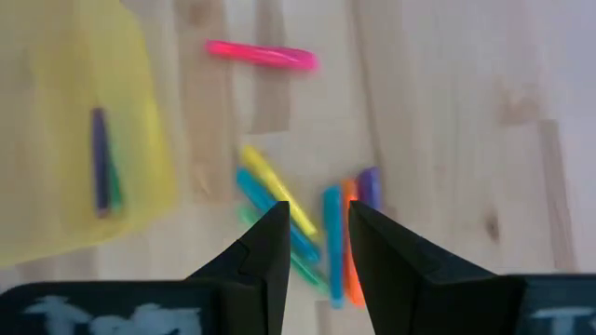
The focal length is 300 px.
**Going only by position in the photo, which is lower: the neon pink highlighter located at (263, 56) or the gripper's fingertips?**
the gripper's fingertips

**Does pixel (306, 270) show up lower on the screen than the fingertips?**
yes

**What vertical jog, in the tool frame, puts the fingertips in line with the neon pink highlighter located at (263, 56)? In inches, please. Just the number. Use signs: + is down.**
-2.1

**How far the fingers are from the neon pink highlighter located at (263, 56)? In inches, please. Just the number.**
6.0

